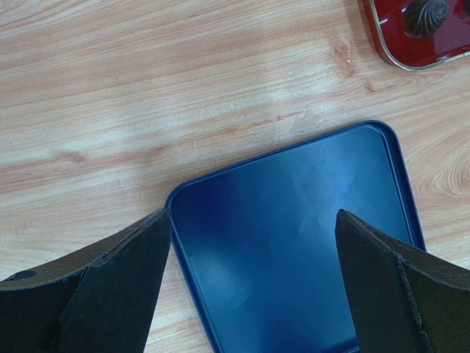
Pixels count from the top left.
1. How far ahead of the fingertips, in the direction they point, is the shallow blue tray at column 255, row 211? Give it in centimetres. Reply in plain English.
The forward offset of the shallow blue tray at column 255, row 211 from the gripper's fingertips along the gripper's pointing direction is 5.7 centimetres.
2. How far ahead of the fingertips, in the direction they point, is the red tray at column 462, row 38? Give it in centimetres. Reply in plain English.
The forward offset of the red tray at column 462, row 38 from the gripper's fingertips along the gripper's pointing direction is 17.0 centimetres.
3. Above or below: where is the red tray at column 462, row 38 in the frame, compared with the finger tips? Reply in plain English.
In the frame, the red tray at column 462, row 38 is above the finger tips.
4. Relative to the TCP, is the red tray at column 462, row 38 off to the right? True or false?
true
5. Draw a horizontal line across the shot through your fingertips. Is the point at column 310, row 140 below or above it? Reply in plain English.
The point at column 310, row 140 appears above the fingertips in the shot.
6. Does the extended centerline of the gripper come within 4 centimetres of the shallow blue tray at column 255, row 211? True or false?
false
